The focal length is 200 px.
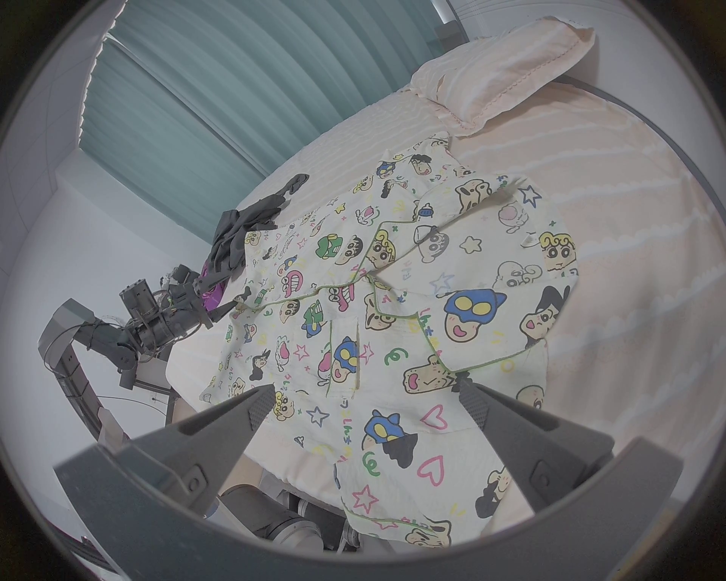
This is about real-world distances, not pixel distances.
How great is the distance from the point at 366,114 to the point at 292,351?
100.6cm

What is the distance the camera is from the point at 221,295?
58.1 centimetres

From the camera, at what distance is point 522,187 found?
158mm

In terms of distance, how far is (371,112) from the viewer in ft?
2.233

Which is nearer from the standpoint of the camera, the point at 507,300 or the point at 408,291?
the point at 507,300

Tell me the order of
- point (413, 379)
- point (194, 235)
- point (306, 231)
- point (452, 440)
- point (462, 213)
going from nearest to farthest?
1. point (452, 440)
2. point (413, 379)
3. point (462, 213)
4. point (306, 231)
5. point (194, 235)

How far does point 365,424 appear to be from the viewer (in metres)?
0.160

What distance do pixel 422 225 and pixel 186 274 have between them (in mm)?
2943

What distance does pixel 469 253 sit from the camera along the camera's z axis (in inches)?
7.20

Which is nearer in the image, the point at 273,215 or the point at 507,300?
the point at 507,300

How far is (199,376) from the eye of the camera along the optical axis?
1.452 feet

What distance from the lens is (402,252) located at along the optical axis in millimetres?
236

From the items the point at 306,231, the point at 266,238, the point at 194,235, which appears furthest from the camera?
the point at 194,235

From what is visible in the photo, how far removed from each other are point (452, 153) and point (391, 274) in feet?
0.821

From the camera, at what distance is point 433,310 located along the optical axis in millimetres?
170

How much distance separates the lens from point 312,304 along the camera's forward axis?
285 millimetres

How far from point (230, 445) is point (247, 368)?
0.302 m

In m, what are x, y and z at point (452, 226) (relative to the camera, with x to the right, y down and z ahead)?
(0.103, -0.074, 0.208)

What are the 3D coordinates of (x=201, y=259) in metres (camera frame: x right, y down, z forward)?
(-2.134, -0.413, 2.143)

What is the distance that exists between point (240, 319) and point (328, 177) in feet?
1.425

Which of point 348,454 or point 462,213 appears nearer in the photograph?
point 348,454

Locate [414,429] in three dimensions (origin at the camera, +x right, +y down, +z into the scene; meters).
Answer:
(0.042, 0.111, 0.135)

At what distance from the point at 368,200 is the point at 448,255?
0.605 feet
